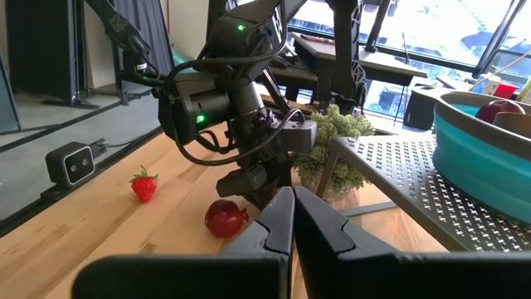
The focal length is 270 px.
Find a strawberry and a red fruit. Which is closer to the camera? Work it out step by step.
Strawberry: pixel (144, 182), depth: about 36.3 cm
Red fruit: pixel (226, 218), depth: about 33.0 cm
Compare the depths: 33.0 < 36.3
Closer: red fruit
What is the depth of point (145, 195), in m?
0.36
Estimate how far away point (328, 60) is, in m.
0.94
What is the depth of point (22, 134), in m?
1.88
